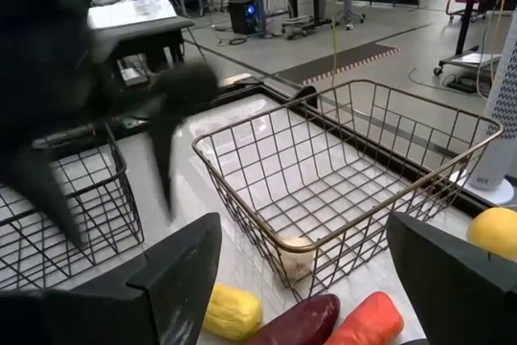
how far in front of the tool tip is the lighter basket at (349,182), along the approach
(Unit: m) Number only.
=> 0.352
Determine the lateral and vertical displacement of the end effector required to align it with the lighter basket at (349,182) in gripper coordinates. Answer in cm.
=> 10.3 to the right, 12.6 down
